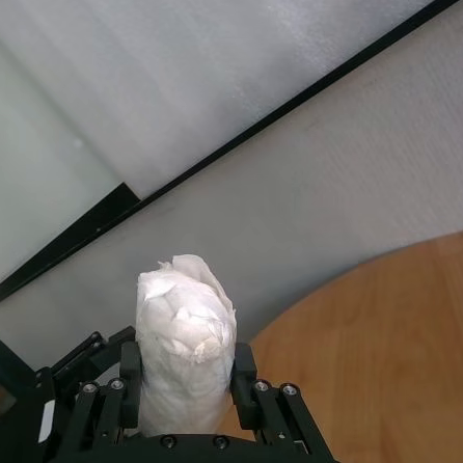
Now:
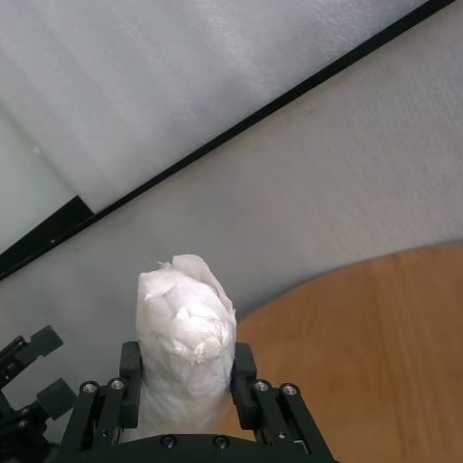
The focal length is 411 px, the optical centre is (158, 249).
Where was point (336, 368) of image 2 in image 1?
[402, 352]
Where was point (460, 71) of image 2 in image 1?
out of view
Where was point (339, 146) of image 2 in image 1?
[402, 118]
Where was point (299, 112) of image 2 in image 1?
[357, 84]
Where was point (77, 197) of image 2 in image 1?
[123, 184]
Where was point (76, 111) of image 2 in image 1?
[122, 97]
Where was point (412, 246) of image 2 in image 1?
out of view
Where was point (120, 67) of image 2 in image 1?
[167, 49]
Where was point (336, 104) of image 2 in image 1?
[400, 72]
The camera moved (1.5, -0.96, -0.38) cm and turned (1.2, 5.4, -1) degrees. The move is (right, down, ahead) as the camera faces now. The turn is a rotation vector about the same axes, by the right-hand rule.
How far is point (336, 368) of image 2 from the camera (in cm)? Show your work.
Match in image 1: (402, 352)
Lens distortion: small
Without the rotation = (402, 352) rotated by (-1.2, -5.4, 1) degrees = (352, 360)
Shift in x = 352 - 336 = 16 px
Pixels from centre = 352 - 158 = 194 px
Depth = (focal length * move right - pixels from centre * move ahead) / shift = (411 * 1.5 - 194 * (-0.38)) / 16 = (616.5 - (-73.72)) / 16 = 690.22 / 16 = 43.1 cm
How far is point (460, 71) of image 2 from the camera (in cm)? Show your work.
Match in image 1: out of view, so can't triangulate
Estimated depth ≈ 36.5 cm
